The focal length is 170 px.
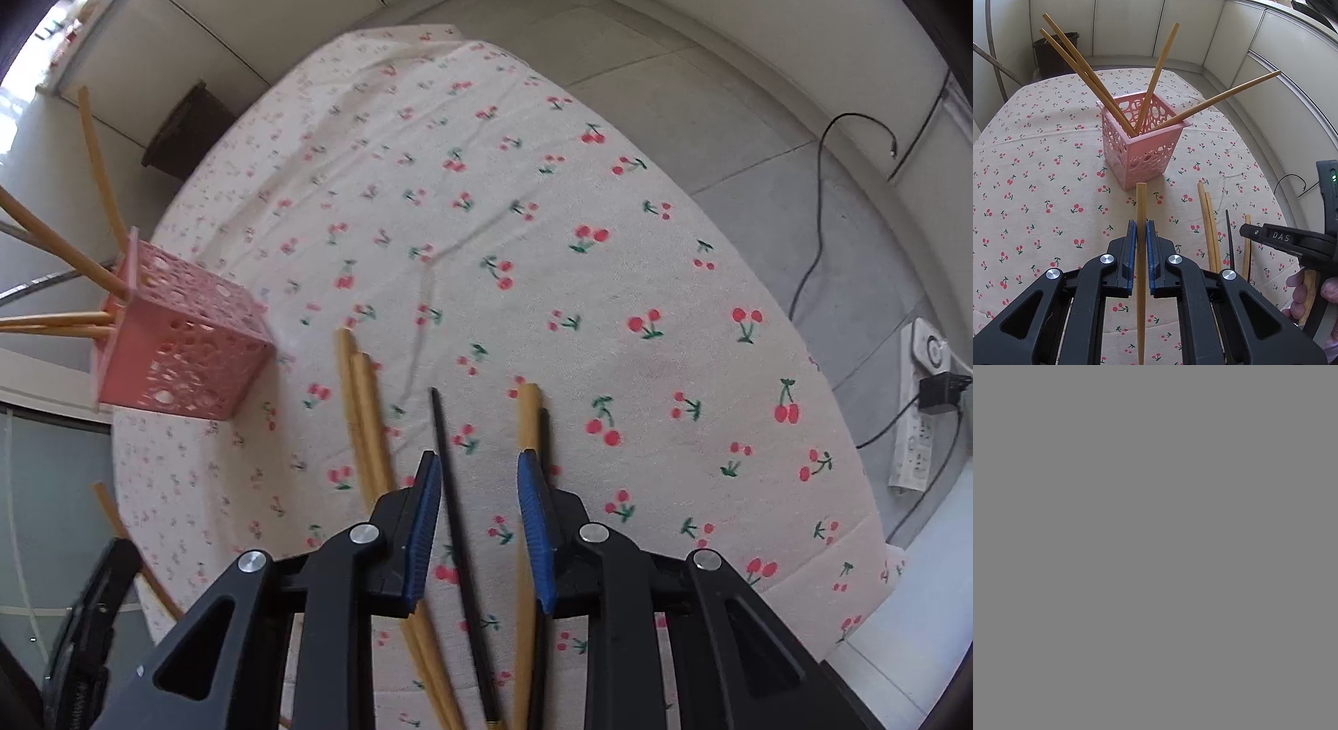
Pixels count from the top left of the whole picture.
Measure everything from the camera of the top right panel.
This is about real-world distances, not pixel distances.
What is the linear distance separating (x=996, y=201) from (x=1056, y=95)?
0.27 meters

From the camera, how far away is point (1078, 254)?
17.9cm

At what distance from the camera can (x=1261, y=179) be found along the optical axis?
1.009ft

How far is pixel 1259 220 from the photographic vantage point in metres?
0.26

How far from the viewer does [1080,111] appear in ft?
0.96

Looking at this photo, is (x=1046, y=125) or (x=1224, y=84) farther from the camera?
(x=1224, y=84)

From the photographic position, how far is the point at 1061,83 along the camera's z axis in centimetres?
34.2

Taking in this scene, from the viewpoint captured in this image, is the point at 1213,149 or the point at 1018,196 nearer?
the point at 1018,196

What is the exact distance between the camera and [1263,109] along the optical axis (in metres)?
0.70

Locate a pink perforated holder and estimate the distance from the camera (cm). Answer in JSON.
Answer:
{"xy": [1142, 140], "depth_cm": 15.5}

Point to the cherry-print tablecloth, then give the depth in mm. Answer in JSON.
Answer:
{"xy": [1030, 182], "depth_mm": 207}

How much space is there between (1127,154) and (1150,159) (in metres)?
0.04

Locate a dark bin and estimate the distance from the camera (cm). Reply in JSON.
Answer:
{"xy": [1052, 56], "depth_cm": 56.7}

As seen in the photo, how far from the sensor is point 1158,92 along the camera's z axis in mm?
374

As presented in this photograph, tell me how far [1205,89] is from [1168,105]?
104.7 centimetres

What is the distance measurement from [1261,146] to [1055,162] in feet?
3.04

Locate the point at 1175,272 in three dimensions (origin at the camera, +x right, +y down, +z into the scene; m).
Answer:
(0.010, 0.039, 0.069)

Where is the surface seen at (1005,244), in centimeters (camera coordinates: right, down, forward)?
(-19.7, 8.3, 15.3)

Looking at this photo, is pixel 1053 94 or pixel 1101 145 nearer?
pixel 1101 145

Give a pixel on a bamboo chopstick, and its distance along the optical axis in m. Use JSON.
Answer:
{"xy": [1141, 202], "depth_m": 0.126}

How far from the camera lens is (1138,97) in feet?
0.65
